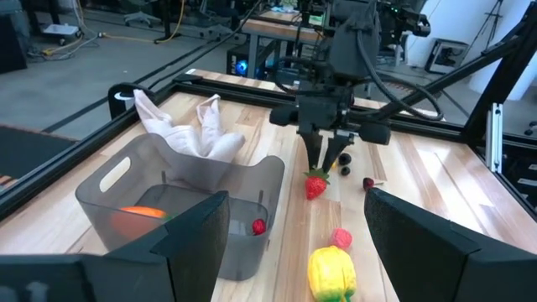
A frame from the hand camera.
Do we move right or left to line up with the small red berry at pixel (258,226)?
My answer: left.
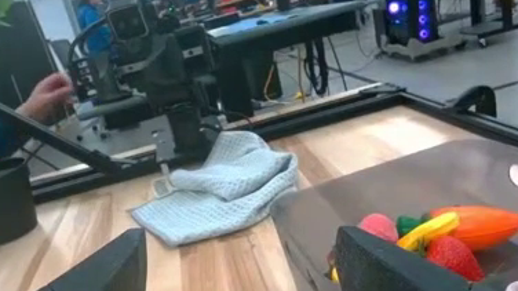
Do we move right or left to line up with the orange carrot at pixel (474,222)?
My answer: right.
